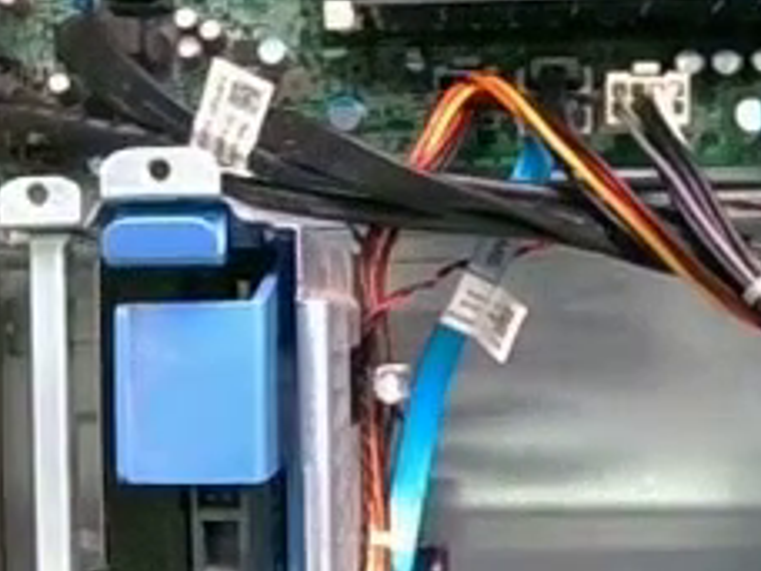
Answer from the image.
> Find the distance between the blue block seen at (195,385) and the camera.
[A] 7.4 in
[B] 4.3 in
[A]
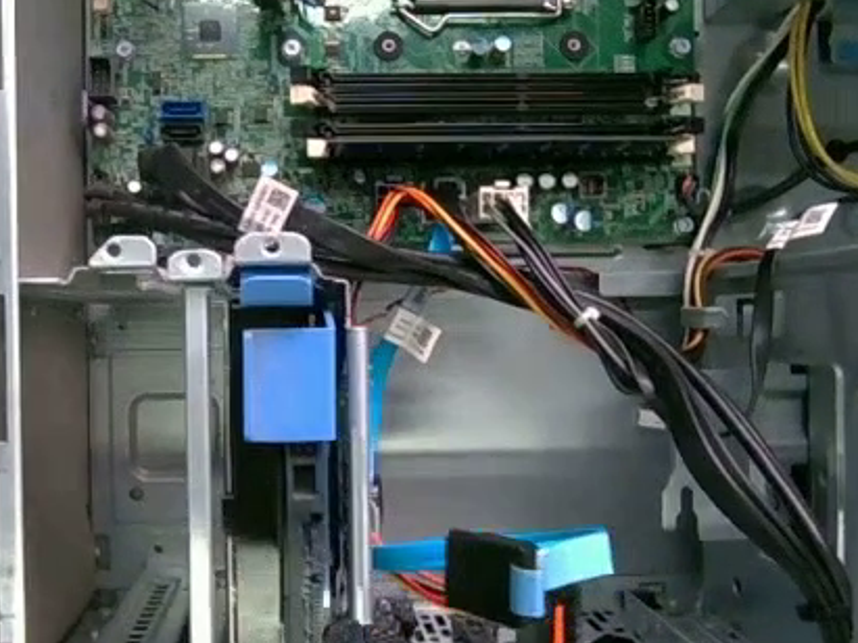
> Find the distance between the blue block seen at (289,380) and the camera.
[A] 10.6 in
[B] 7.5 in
[B]
